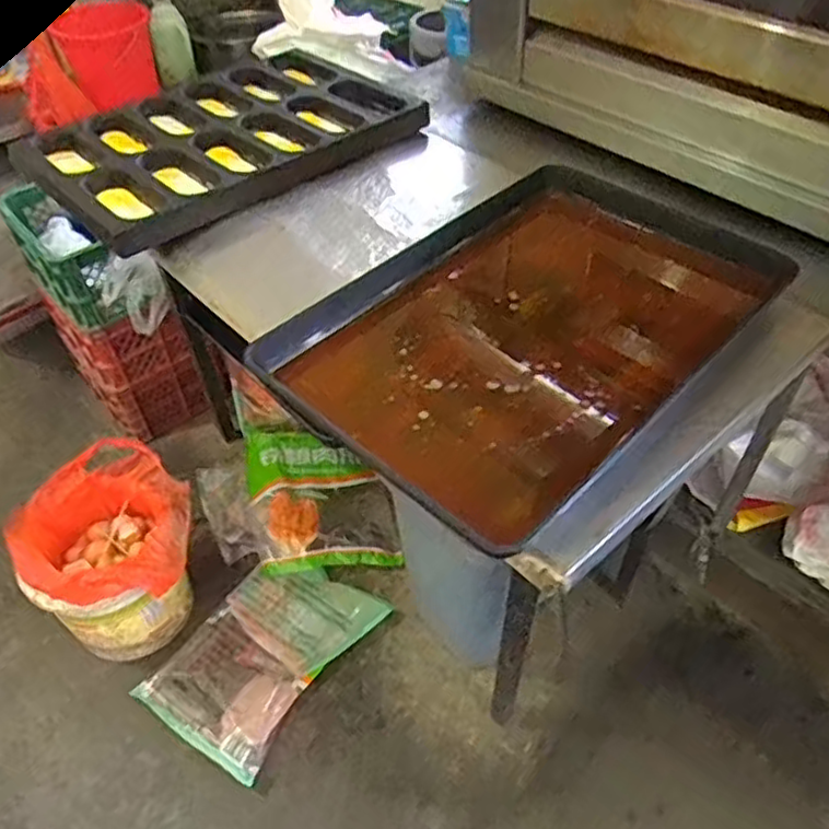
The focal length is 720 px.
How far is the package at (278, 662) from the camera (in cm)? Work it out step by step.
Edge pixels: (325, 570), (186, 742)
True size ≈ 42.4 cm
Size in the image = sqrt((325 - 186)^2 + (742 - 570)^2) = 221 px
Depth = focal length * true size / size in the image = 720 * 42.4 / 221 = 138.1 cm
